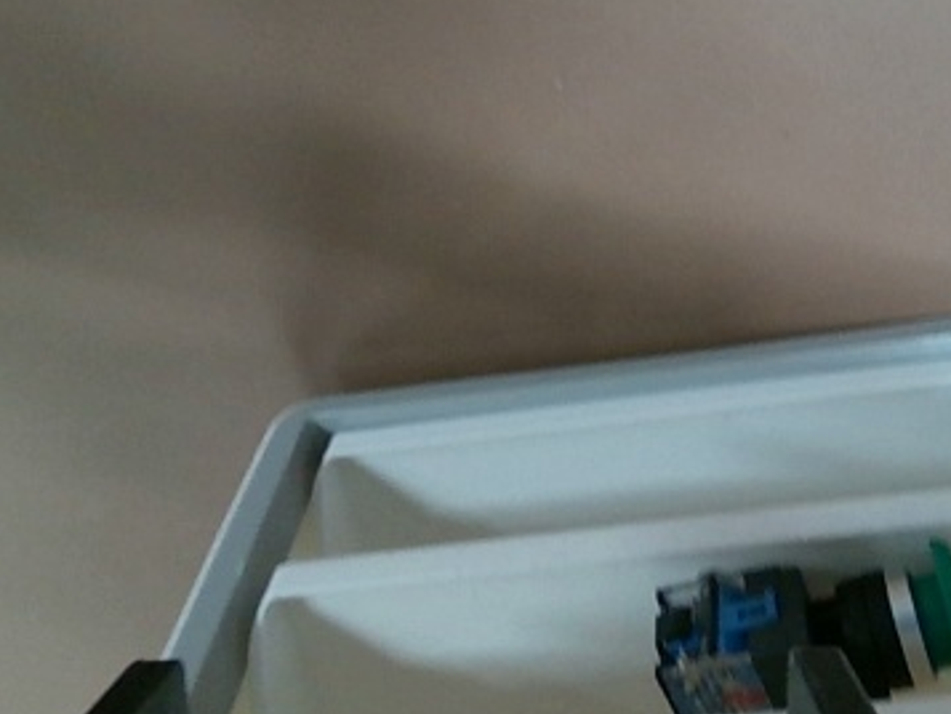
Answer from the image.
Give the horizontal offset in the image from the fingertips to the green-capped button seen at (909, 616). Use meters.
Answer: right: 0.094 m
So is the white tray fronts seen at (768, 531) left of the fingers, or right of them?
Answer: right
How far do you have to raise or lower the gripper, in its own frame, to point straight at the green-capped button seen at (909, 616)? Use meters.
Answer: down: 0.024 m
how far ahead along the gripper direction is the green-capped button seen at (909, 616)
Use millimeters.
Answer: 81 mm
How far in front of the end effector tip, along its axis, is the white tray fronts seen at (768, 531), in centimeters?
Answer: 10.3 cm
